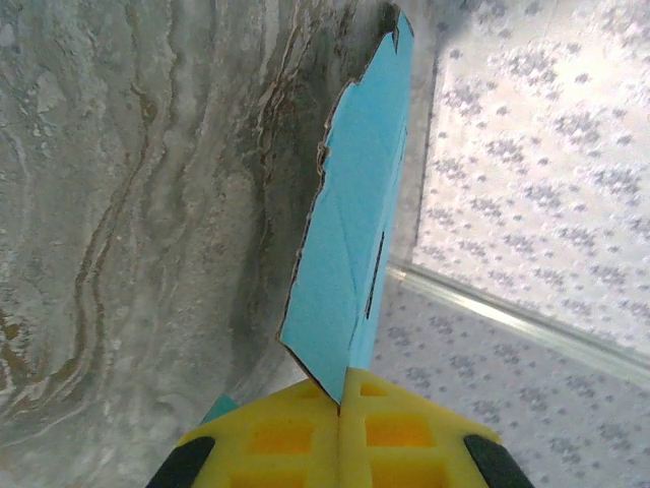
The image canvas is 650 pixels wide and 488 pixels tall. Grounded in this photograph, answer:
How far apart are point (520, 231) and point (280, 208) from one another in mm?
479

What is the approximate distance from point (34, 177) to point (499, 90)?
45.8cm

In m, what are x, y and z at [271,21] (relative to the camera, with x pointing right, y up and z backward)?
(-0.027, 0.102, -0.181)

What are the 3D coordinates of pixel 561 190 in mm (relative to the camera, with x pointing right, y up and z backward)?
(299, 70, -512)

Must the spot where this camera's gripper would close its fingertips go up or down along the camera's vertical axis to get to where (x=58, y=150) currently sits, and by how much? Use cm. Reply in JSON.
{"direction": "up", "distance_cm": 6.3}

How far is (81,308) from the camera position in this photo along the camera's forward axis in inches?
5.78

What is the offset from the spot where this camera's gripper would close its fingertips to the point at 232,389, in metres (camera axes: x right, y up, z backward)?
(-0.071, -0.068, -0.190)

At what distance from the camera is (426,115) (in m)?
0.48

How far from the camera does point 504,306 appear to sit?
0.78 meters

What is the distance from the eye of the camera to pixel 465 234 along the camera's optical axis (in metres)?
0.68

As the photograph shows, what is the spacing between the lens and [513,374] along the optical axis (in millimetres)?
730

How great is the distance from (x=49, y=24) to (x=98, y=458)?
7.07 inches

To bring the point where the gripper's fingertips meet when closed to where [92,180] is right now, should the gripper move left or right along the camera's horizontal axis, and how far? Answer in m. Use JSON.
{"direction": "left", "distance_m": 0.081}

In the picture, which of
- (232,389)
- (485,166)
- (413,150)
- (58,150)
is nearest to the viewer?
(58,150)

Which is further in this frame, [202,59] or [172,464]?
[202,59]

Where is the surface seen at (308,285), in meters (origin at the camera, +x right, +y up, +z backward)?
(-0.004, -0.008, -0.078)

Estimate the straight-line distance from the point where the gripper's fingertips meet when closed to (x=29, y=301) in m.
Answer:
0.11

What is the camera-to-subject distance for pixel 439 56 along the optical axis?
17.69 inches

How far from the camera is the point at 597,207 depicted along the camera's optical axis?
504 mm

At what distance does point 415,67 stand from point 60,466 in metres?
0.39

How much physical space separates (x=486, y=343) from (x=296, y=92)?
69.3 cm

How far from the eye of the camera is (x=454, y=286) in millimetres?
811

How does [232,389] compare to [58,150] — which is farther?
[232,389]

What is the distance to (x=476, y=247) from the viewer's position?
27.18 inches

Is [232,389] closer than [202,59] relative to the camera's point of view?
No

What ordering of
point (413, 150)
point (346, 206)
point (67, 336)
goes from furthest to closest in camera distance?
1. point (413, 150)
2. point (67, 336)
3. point (346, 206)

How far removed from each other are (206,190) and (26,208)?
7.6 centimetres
